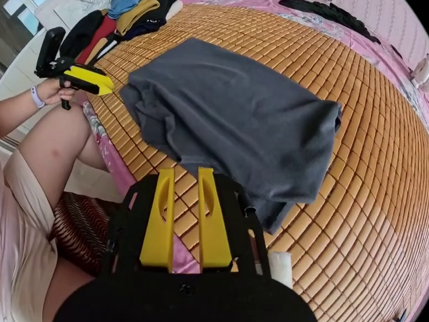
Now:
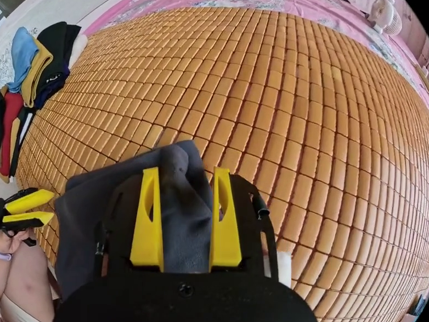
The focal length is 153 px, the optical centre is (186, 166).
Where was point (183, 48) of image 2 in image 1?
[265, 36]
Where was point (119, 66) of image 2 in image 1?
[216, 31]
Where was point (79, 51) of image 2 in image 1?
[175, 12]
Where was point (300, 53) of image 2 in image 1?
[337, 64]
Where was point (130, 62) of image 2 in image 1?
[226, 32]
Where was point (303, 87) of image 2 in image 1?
[333, 79]
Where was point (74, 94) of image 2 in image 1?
[172, 36]
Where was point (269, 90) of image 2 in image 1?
[312, 72]
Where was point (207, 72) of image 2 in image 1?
[278, 52]
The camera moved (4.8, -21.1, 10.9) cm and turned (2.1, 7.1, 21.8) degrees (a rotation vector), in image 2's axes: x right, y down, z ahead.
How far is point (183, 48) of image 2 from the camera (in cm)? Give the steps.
Match in image 1: (265, 36)
Lens distortion: too large to triangulate
Depth by eye ~ 28.7 cm
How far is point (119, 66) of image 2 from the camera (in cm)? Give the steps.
Match in image 1: (216, 31)
Lens distortion: too large to triangulate
Depth by eye ~ 33.1 cm
